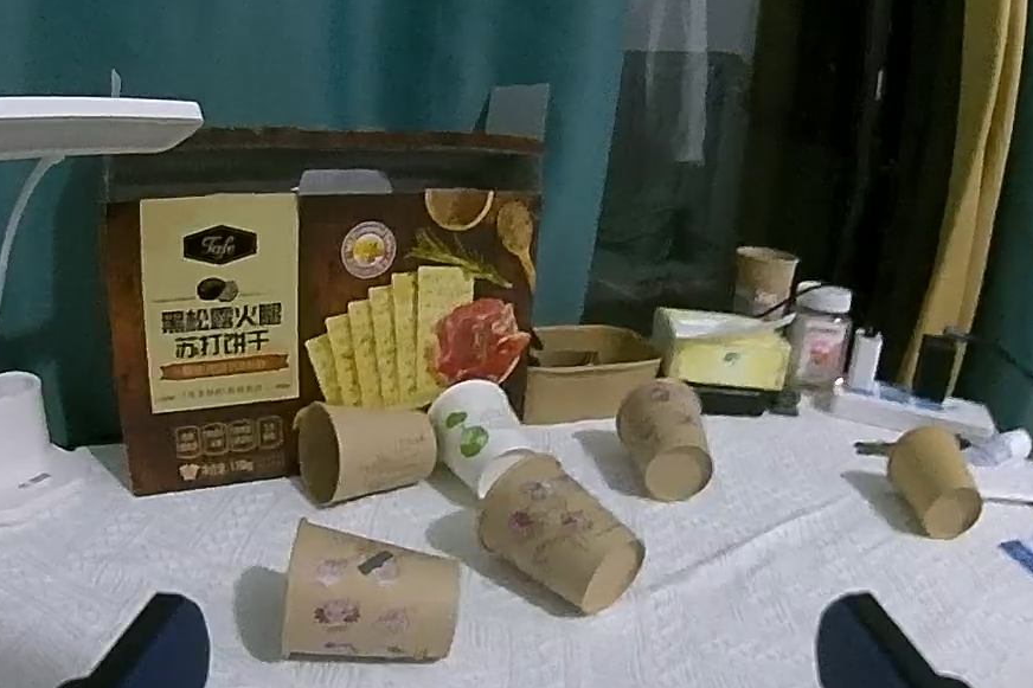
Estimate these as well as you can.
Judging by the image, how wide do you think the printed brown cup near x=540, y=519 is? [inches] 2.4 in.
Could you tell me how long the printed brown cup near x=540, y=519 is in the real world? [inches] 3.9 in.
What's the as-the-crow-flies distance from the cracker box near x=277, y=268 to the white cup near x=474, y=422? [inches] 7.0 in.
